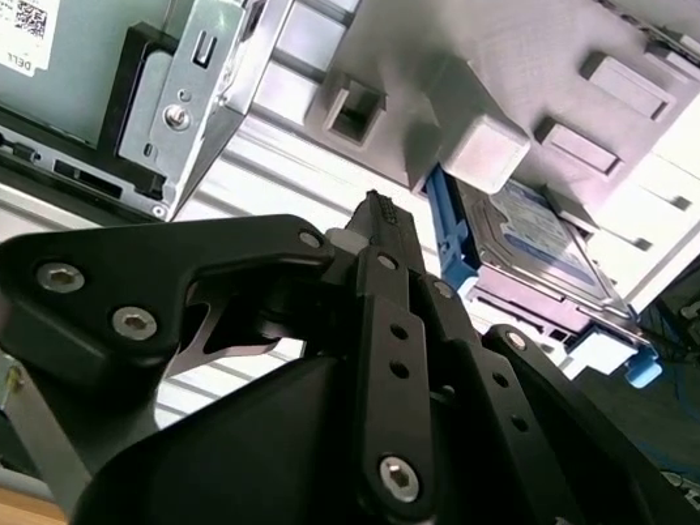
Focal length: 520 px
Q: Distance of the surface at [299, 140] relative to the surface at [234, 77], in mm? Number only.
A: 62
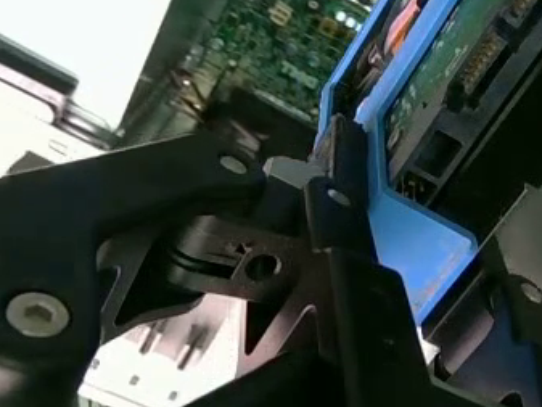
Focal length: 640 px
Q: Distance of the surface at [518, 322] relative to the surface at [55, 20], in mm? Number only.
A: 256
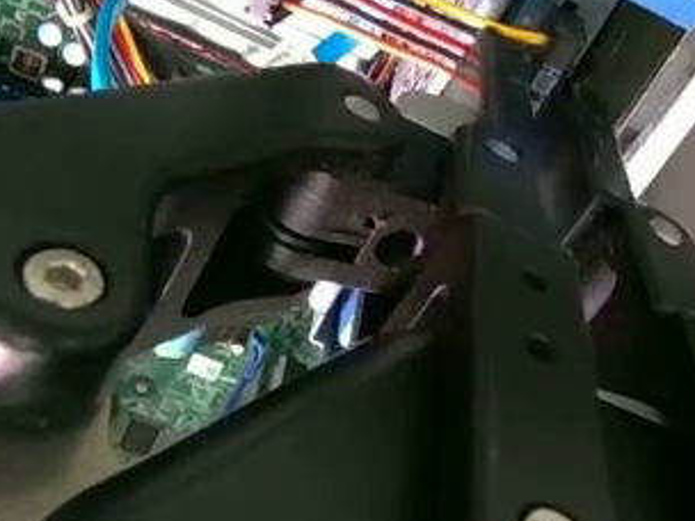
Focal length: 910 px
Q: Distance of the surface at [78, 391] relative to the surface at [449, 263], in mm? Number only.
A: 41
